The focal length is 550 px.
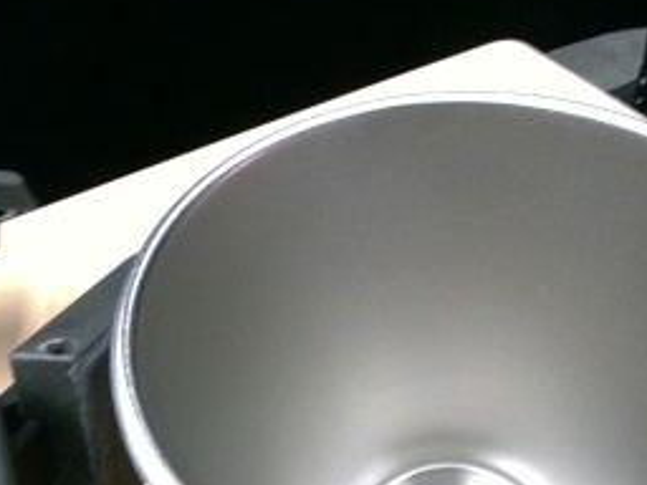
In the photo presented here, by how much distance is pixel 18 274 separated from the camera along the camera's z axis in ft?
1.447

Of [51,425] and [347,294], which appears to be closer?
[51,425]

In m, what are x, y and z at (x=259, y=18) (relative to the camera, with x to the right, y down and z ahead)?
(-0.108, -0.383, 0.943)

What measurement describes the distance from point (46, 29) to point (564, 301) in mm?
912

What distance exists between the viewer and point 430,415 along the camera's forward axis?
11.0 cm

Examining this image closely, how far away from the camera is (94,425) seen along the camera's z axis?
6.4 centimetres

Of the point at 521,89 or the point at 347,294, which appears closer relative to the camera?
the point at 347,294

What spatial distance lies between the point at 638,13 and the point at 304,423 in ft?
5.272

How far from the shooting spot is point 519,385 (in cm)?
10.3

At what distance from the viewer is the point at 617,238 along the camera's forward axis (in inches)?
3.31

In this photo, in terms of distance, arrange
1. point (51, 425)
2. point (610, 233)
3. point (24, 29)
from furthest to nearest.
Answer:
point (24, 29) → point (610, 233) → point (51, 425)

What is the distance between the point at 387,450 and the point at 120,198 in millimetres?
424

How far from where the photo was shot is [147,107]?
0.941m

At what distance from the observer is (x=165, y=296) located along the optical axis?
0.232ft

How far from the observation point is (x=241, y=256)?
0.273ft

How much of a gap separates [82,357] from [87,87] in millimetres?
929

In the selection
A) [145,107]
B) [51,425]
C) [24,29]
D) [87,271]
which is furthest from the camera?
[145,107]

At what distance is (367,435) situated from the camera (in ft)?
0.352

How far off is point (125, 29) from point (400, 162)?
0.895 meters

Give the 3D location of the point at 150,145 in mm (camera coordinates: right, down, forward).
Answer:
(-294, -168, 975)

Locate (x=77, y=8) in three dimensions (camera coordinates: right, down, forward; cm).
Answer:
(-35.5, -34.1, 82.5)

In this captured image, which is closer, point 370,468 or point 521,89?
point 370,468
